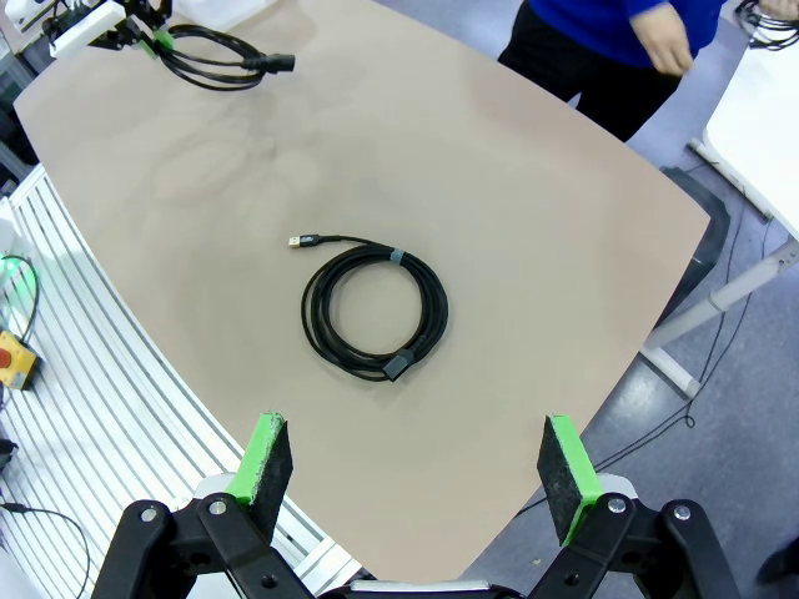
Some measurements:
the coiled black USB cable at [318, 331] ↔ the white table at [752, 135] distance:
77 centimeters
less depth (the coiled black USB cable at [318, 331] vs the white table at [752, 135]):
the coiled black USB cable
